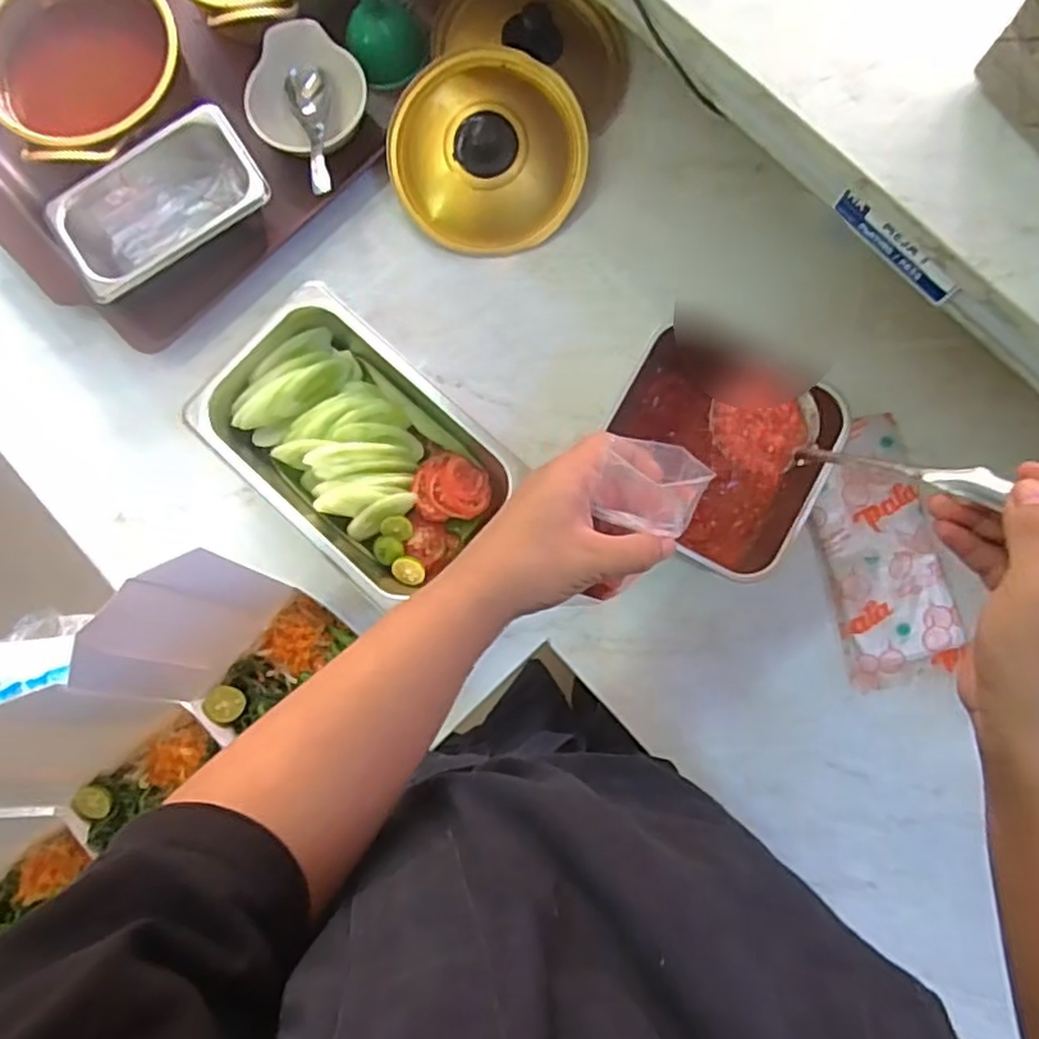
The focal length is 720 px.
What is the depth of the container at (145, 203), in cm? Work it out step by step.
Opposite edges: (71, 260), (247, 148)
Physical size ≈ 18.4 cm
Size in the image = √((247 - 71)² + (260 - 148)²) = 209 px
Distance = focal length × physical size / size in the image = 720 × 18.4 / 209 = 63.4 cm
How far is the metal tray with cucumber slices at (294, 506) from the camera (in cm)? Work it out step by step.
Opposite edges: (284, 302), (499, 505)
Physical size ≈ 24.6 cm
Size in the image = √((499 - 284)² + (505 - 302)²) = 296 px
Distance = focal length × physical size / size in the image = 720 × 24.6 / 296 = 59.8 cm
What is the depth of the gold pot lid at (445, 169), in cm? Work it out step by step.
Opposite edges: (487, 46), (487, 256)
Physical size ≈ 18.6 cm
Size in the image = 256 - 46 = 210 px
Distance = focal length × physical size / size in the image = 720 × 18.6 / 210 = 63.8 cm
